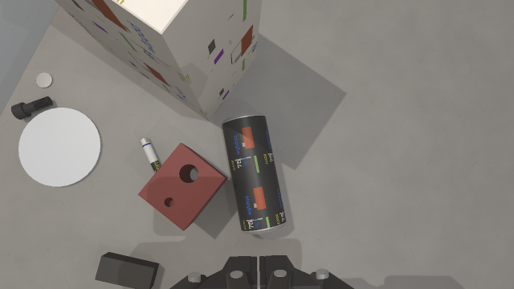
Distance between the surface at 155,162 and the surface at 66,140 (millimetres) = 114
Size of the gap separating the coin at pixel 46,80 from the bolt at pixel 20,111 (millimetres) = 16
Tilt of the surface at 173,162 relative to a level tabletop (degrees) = 0
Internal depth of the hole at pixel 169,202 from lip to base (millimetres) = 10
